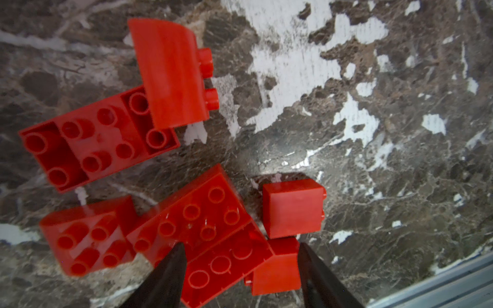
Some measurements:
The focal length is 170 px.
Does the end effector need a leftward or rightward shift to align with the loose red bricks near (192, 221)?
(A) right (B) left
B
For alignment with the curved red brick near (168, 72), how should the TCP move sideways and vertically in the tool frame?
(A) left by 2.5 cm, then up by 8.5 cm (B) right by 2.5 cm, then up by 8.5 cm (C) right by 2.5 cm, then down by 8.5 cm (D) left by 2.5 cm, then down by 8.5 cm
A
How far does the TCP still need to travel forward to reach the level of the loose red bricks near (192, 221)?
0.9 cm
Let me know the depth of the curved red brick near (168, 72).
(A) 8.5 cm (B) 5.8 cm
B
